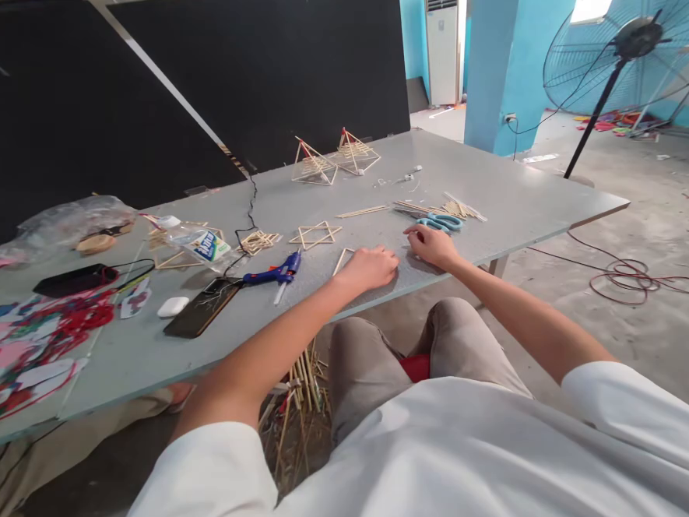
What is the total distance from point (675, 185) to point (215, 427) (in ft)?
9.35

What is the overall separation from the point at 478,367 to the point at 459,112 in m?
4.37

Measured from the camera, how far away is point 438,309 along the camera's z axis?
74.6cm

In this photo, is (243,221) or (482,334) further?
(243,221)

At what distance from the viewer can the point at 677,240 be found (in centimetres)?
112.4

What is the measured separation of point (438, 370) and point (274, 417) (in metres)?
0.87

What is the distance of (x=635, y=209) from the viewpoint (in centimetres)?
131.6

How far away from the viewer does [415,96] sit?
3731 mm

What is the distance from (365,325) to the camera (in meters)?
0.75

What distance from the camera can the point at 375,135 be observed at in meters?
1.12

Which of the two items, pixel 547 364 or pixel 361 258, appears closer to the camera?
pixel 547 364

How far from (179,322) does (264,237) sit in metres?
0.31

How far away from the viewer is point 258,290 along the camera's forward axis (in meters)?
0.60

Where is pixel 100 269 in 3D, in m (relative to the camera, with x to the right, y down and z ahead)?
(-0.597, 0.036, 0.787)

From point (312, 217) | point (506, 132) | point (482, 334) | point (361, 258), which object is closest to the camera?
point (361, 258)

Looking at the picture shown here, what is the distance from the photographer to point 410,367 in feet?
2.16

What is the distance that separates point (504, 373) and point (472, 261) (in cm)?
34.9

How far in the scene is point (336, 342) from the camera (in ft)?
2.35

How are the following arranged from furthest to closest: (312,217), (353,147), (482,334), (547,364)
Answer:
(353,147)
(312,217)
(482,334)
(547,364)

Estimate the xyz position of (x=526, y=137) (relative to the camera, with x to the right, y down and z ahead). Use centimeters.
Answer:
(165.1, -147.9, 199.7)

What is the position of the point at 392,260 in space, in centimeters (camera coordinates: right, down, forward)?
(8.6, 0.4, 44.6)

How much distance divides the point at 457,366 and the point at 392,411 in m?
0.19

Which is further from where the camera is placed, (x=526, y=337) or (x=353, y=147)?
(x=353, y=147)
